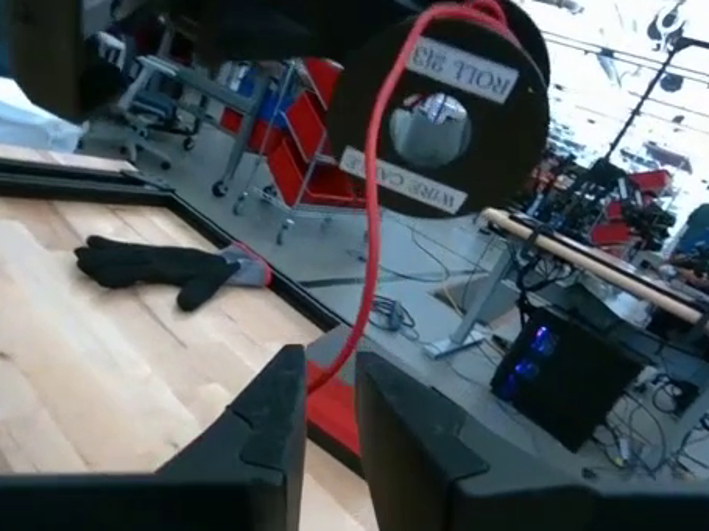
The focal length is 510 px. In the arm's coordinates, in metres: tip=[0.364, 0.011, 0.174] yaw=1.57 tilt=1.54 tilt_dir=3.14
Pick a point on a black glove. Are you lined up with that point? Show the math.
Black glove: at (120, 265)
Where the gripper would land if lowered vertically: below the image
Error right in the image ~ -0.129 m
Error up in the image ~ 0.358 m
Image right, in the arm's axes = (cos(yaw), sin(yaw)) = (cos(1.57), sin(1.57)) = (0.001, 1.000)
Image up, in the arm's axes = (-sin(yaw), cos(yaw)) = (-1.000, 0.001)
Move = error right * image right + error up * image up = -0.129 * (0.001, 1.000) + 0.358 * (-1.000, 0.001) = (-0.358, -0.129) m
Goal = tip + move = (0.364, 0.011) + (-0.358, -0.129) = (0.006, -0.118) m
Length of the move = sqrt((-0.358)**2 + (-0.129)**2) = 0.381 m
Lined up (within 0.02 m)? 0.381 >= 0.02, so no
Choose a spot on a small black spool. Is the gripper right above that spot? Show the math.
Small black spool: at (429, 189)
Where the gripper would land if lowered vertically: below the image
Error right in the image ~ 0.030 m
Error up in the image ~ 0.078 m
Image right, in the arm's axes = (cos(yaw), sin(yaw)) = (cos(1.57), sin(1.57)) = (0.001, 1.000)
Image up, in the arm's axes = (-sin(yaw), cos(yaw)) = (-1.000, 0.001)
Move = error right * image right + error up * image up = 0.030 * (0.001, 1.000) + 0.078 * (-1.000, 0.001) = (-0.078, 0.030) m
Goal = tip + move = (0.364, 0.011) + (-0.078, 0.030) = (0.286, 0.041) m
Length of the move = sqrt((-0.078)**2 + 0.030**2) = 0.084 m
Lined up (within 0.02 m)? 0.084 >= 0.02, so no
